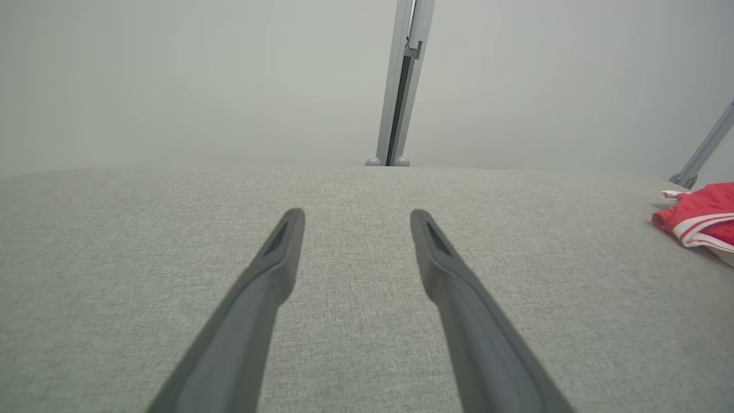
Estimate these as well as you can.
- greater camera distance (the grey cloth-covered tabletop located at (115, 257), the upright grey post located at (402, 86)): The upright grey post.
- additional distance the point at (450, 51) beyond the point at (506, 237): 13in.
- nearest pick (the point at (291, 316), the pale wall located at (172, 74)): The point at (291, 316).
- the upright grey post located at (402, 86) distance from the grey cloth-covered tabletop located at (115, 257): 23in.
